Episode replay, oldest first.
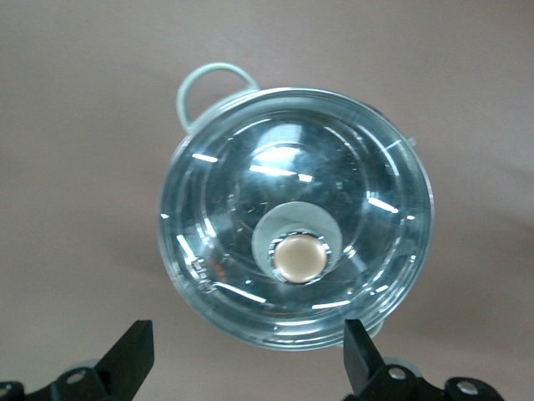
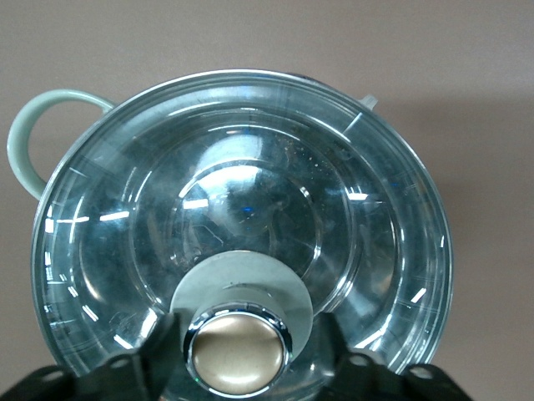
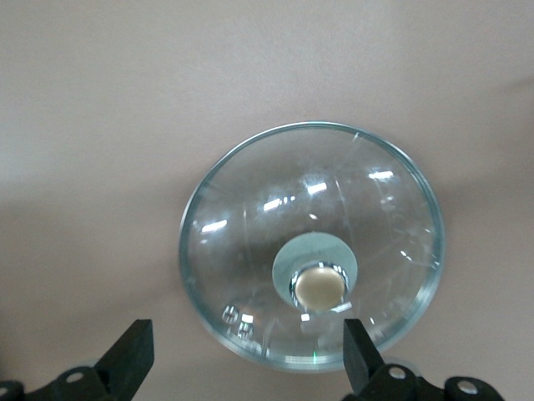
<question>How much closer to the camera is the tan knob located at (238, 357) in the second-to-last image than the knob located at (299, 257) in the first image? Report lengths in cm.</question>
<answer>10 cm</answer>
